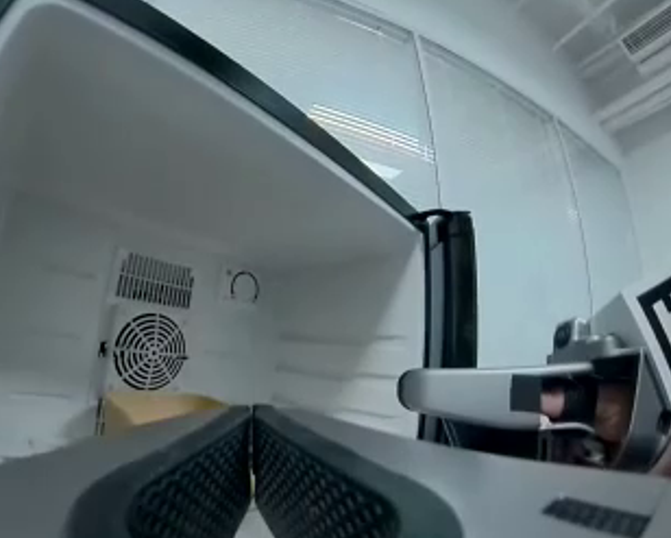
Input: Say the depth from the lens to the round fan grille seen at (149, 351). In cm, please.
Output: 28.9
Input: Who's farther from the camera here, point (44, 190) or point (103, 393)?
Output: point (103, 393)
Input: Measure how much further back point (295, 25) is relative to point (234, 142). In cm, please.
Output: 82.4
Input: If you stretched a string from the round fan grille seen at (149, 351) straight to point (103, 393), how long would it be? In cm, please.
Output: 6.2
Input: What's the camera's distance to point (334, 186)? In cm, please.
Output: 25.3
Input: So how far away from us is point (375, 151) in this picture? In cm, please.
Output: 105.2
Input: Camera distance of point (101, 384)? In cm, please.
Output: 25.3
